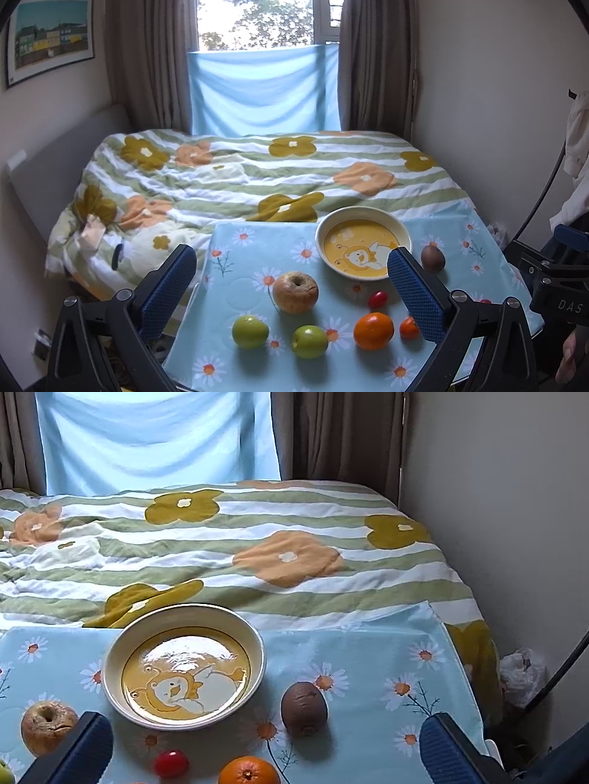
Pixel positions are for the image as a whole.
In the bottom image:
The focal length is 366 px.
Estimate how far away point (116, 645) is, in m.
0.44
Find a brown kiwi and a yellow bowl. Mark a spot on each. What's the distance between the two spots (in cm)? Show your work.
Brown kiwi: pixel (305, 708), depth ≈ 37.0 cm
Yellow bowl: pixel (184, 666), depth ≈ 45.2 cm
Gap across the image ≈ 14.7 cm
Depth gap = 45.2 - 37.0 = 8.2 cm
Distance = sqrt(gap across the image^2 + depth gap^2) = sqrt(14.7^2 + 8.2^2) = 16.8 cm
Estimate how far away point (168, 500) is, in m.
1.24
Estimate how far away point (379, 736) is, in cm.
37.7
